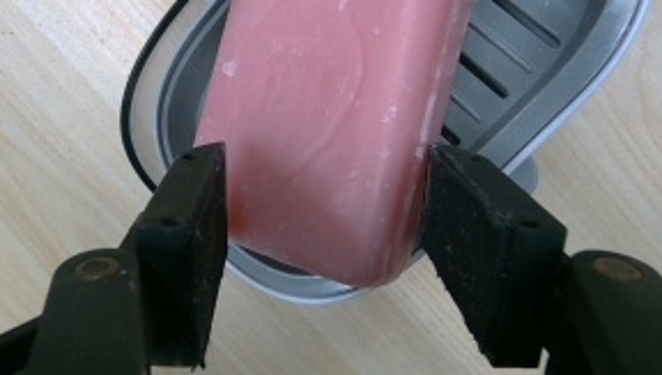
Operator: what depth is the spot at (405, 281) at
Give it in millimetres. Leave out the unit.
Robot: 188
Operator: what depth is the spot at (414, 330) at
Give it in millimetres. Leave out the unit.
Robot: 192
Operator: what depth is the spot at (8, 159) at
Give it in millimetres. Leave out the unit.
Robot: 178
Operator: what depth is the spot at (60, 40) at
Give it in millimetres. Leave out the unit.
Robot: 167
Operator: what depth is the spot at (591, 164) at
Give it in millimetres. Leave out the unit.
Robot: 174
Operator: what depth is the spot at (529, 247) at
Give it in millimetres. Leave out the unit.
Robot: 73
